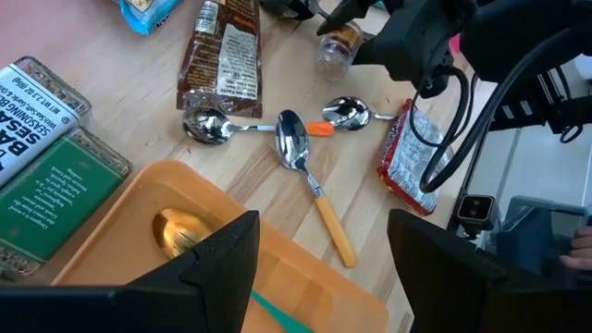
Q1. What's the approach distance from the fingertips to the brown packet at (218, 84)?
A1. Approximately 18.3 cm

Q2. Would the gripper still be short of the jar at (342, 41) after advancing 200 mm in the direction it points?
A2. Yes

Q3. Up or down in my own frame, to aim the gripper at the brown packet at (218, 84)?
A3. Up

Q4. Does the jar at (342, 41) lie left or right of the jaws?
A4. Right

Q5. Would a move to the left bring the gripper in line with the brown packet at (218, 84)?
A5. Yes

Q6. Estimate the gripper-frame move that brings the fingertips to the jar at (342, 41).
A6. 3.4 cm right, 7.4 cm up, 23.8 cm forward

